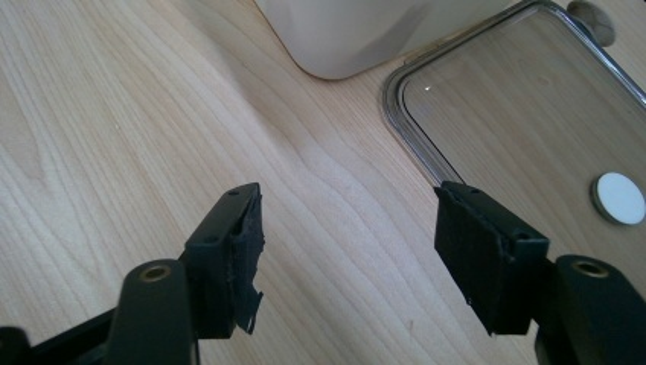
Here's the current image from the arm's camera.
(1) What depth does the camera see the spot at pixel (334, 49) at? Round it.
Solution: around 17 cm
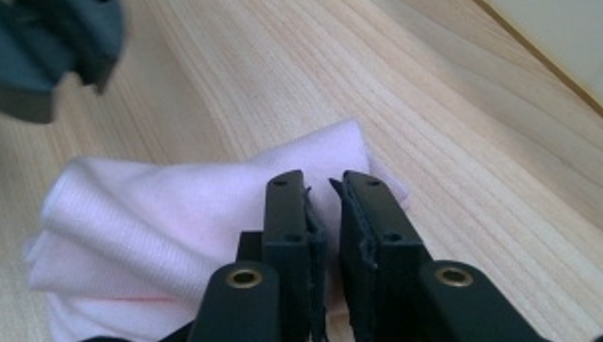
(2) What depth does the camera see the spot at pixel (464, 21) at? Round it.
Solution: around 19 cm
